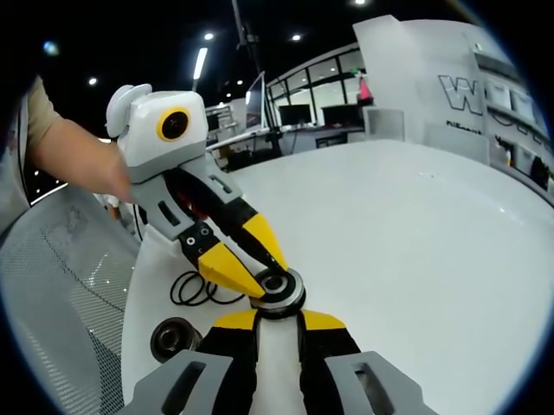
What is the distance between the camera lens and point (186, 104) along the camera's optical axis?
96 millimetres

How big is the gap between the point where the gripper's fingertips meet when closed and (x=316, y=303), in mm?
25

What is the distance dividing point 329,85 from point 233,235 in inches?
133.65

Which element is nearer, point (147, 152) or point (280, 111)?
point (147, 152)

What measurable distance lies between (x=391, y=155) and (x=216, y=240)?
613mm

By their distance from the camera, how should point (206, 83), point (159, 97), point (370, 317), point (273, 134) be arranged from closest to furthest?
point (159, 97)
point (370, 317)
point (273, 134)
point (206, 83)

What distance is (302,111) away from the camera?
2058 millimetres

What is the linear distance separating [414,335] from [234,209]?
0.164m

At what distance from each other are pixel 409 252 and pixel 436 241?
1.91 inches

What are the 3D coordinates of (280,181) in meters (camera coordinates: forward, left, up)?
(0.387, -0.003, 0.080)

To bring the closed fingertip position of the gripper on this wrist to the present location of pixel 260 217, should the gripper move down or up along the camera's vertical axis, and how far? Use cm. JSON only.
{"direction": "up", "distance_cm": 6.3}

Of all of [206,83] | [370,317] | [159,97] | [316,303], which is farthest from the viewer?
[206,83]

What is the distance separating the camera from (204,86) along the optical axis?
286.7 cm

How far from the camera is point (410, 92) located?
1.200 metres

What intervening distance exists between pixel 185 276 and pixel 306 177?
31.0 centimetres

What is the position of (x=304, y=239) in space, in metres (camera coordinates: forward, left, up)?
(0.202, -0.028, -0.023)

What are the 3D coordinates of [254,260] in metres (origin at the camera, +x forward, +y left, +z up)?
(0.184, 0.026, -0.042)

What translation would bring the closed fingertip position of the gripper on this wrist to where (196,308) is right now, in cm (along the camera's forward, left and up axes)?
(1.2, 7.7, -1.7)

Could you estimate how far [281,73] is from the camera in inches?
111.55

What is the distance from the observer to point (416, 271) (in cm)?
12.8

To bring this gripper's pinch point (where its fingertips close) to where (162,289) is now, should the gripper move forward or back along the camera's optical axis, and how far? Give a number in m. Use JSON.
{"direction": "forward", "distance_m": 0.034}

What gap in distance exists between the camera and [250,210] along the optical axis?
0.140 meters

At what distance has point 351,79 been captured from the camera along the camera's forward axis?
208.1cm

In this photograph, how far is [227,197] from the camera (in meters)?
0.139

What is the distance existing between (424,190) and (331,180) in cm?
19.2

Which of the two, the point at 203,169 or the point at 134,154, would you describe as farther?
the point at 203,169

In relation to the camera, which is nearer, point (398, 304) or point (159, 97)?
point (159, 97)
